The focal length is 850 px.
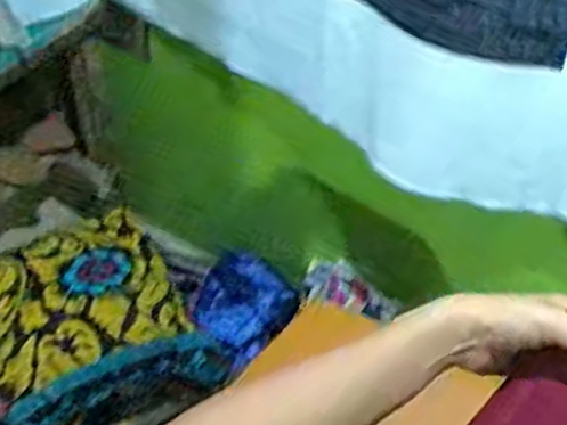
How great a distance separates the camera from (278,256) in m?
1.738

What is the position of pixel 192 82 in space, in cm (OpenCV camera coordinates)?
(-17.8, -25.4, 168.0)

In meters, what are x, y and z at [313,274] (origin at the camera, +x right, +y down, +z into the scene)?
(0.054, 0.112, 1.558)

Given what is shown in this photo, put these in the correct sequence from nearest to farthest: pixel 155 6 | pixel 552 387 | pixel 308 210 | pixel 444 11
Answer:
pixel 552 387
pixel 444 11
pixel 155 6
pixel 308 210

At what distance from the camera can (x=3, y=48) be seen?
133.9cm

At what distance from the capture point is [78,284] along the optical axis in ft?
3.671

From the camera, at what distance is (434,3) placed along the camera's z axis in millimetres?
966

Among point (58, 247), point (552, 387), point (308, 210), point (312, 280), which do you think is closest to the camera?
point (552, 387)

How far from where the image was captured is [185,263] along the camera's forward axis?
1.664 metres

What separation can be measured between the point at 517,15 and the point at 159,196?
0.992 m

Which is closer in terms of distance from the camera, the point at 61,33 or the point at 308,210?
the point at 61,33

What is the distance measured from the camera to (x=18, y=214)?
1.722m

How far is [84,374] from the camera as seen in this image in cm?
104.6

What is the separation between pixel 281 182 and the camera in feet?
5.640

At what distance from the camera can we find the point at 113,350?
105.3 cm

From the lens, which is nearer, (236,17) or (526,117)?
(526,117)

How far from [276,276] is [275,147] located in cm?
25.7

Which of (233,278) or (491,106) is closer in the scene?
(491,106)

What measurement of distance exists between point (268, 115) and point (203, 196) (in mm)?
225

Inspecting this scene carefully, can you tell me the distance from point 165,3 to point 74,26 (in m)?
0.156

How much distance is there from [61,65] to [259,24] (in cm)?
53.5

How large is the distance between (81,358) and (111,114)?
2.479 ft

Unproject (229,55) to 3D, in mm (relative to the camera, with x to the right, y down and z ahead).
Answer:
(-82, -242, 1317)
